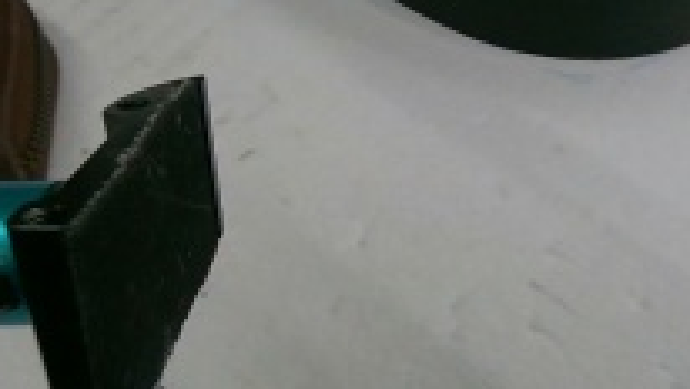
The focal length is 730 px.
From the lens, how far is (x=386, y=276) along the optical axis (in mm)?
177

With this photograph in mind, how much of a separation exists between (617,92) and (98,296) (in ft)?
0.559

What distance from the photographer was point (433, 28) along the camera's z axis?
226 mm

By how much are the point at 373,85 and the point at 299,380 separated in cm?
9.0

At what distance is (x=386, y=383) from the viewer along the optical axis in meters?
0.162

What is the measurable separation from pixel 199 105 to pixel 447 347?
0.289 ft

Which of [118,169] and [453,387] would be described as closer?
[118,169]

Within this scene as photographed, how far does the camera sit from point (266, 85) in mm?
217

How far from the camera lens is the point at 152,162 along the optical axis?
91 millimetres

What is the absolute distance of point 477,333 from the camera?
0.547 ft

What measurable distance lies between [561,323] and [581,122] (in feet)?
0.206

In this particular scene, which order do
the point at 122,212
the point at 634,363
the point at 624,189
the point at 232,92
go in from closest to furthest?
the point at 122,212
the point at 634,363
the point at 624,189
the point at 232,92

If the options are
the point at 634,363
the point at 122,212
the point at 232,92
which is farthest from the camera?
the point at 232,92

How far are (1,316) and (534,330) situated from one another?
0.385ft

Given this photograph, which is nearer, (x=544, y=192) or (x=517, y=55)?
(x=544, y=192)

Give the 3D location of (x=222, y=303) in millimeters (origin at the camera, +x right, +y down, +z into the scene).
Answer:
(-28, 25, 176)

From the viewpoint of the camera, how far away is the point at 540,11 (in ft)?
0.668

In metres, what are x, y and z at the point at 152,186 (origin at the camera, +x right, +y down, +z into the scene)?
(-0.023, -0.001, 0.091)

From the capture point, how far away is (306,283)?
17.8 cm

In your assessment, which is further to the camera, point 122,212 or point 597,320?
point 597,320

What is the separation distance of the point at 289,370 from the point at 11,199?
0.092 metres

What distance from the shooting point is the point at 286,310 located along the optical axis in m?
0.174

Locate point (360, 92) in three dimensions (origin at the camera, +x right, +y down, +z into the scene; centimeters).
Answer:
(0.5, -3.0, 21.2)
